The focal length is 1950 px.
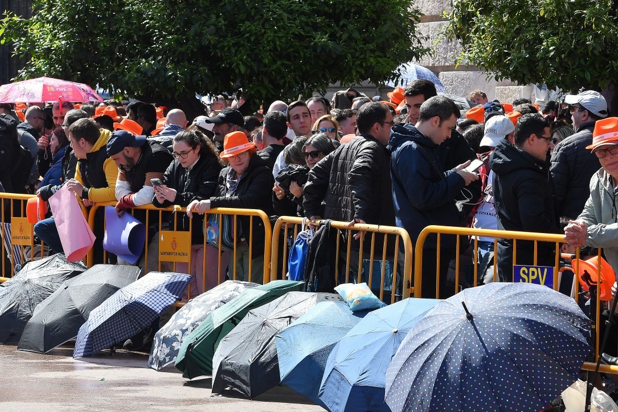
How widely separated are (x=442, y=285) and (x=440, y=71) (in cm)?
1594

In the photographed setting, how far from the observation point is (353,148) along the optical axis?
1336cm

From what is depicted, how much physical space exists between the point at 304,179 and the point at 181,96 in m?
10.2

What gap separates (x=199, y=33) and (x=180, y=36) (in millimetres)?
294

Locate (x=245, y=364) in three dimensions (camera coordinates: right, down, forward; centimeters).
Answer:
(-40, 99, 1216)

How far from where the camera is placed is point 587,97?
14.1m

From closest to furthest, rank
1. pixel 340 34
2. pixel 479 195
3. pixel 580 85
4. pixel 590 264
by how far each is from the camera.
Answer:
pixel 590 264, pixel 479 195, pixel 580 85, pixel 340 34

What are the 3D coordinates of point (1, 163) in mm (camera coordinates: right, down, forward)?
(-3150, -433, 20051)

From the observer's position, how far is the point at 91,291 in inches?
585

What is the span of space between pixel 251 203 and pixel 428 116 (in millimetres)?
2439

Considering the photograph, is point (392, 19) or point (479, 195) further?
point (392, 19)

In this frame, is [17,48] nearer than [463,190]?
No

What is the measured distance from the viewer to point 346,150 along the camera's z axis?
44.2 feet

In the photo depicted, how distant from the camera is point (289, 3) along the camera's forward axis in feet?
77.8

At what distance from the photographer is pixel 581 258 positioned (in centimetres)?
1189

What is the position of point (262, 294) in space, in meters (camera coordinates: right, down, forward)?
(-0.31, 0.59, 13.03)

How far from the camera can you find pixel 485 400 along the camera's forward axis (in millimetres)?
9999

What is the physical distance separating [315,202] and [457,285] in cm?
172

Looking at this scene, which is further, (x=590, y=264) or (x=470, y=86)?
(x=470, y=86)

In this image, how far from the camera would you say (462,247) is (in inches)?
496

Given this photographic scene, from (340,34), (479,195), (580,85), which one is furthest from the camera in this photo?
(340,34)

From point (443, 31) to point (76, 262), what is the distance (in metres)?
7.68

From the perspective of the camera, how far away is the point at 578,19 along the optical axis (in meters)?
18.7
